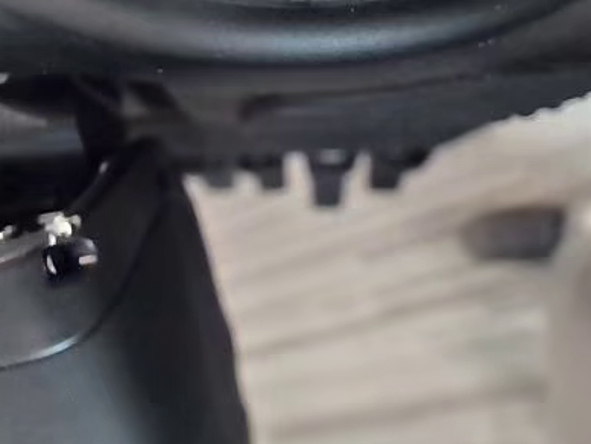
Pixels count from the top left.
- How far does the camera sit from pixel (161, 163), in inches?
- 2.6 inches
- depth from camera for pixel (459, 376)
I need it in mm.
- 581 millimetres
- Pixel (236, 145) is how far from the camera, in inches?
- 2.8 inches
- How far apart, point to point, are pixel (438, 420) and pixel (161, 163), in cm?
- 61.5 centimetres
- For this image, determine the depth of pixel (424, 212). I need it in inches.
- 24.0 inches
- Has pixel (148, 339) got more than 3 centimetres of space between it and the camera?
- yep
